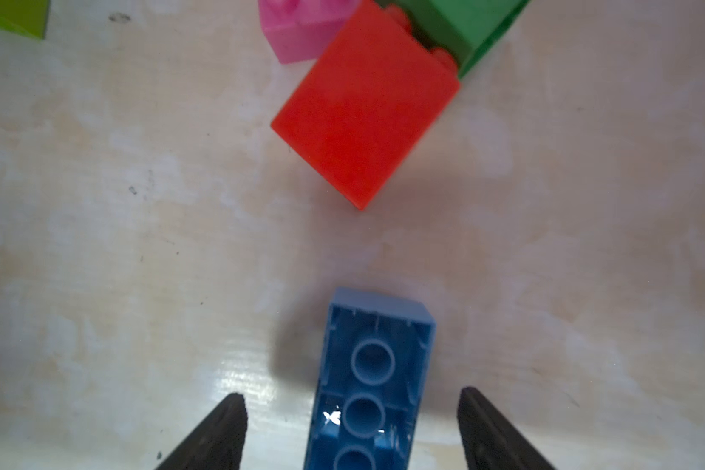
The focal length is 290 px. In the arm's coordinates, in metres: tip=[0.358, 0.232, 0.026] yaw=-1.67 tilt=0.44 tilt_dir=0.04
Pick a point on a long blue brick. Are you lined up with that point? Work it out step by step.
Long blue brick: at (374, 367)
Where the gripper would land: (353, 408)
Offset right in the picture ≈ 0.007 m
Offset up in the picture ≈ 0.015 m
Picture right, in the arm's axes = (cos(yaw), sin(yaw)) = (cos(-1.67), sin(-1.67)) = (-0.099, -0.995)
Picture up, in the arm's axes = (-sin(yaw), cos(yaw)) = (0.995, -0.099)
Move = offset right · picture right + offset up · picture up = 0.007 · (-0.099, -0.995) + 0.015 · (0.995, -0.099) = (0.014, -0.008) m
Target = tip + move = (0.358, 0.232) + (0.014, -0.008) = (0.372, 0.224) m
Distance to move = √(0.014² + (-0.008)²) = 0.016 m
Lined up (within 0.02 m)? 0.016 < 0.02, so yes
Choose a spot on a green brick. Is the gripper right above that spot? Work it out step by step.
Green brick: at (466, 26)
Where the gripper would land: (353, 408)
Offset right in the picture ≈ 0.028 m
Offset up in the picture ≈ 0.102 m
Picture right, in the arm's axes = (cos(yaw), sin(yaw)) = (cos(-1.67), sin(-1.67)) = (-0.099, -0.995)
Picture up, in the arm's axes = (-sin(yaw), cos(yaw)) = (0.995, -0.099)
Move = offset right · picture right + offset up · picture up = 0.028 · (-0.099, -0.995) + 0.102 · (0.995, -0.099) = (0.099, -0.038) m
Target = tip + move = (0.358, 0.232) + (0.099, -0.038) = (0.457, 0.194) m
Distance to move = √(0.099² + (-0.038)²) = 0.106 m
Lined up (within 0.02 m)? 0.106 ≥ 0.02, so no
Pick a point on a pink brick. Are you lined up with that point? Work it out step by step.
Pink brick: at (303, 30)
Where the gripper would land: (353, 408)
Offset right in the picture ≈ -0.016 m
Offset up in the picture ≈ 0.111 m
Picture right, in the arm's axes = (cos(yaw), sin(yaw)) = (cos(-1.67), sin(-1.67)) = (-0.099, -0.995)
Picture up, in the arm's axes = (-sin(yaw), cos(yaw)) = (0.995, -0.099)
Move = offset right · picture right + offset up · picture up = -0.016 · (-0.099, -0.995) + 0.111 · (0.995, -0.099) = (0.112, 0.005) m
Target = tip + move = (0.358, 0.232) + (0.112, 0.005) = (0.470, 0.237) m
Distance to move = √(0.112² + 0.005²) = 0.112 m
Lined up (within 0.02 m)? 0.112 ≥ 0.02, so no
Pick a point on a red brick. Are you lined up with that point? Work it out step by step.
Red brick: at (366, 110)
Where the gripper would land: (353, 408)
Offset right in the picture ≈ 0.003 m
Offset up in the picture ≈ 0.083 m
Picture right, in the arm's axes = (cos(yaw), sin(yaw)) = (cos(-1.67), sin(-1.67)) = (-0.099, -0.995)
Picture up, in the arm's axes = (-sin(yaw), cos(yaw)) = (0.995, -0.099)
Move = offset right · picture right + offset up · picture up = 0.003 · (-0.099, -0.995) + 0.083 · (0.995, -0.099) = (0.082, -0.011) m
Target = tip + move = (0.358, 0.232) + (0.082, -0.011) = (0.440, 0.221) m
Distance to move = √(0.082² + (-0.011)²) = 0.083 m
Lined up (within 0.02 m)? 0.083 ≥ 0.02, so no
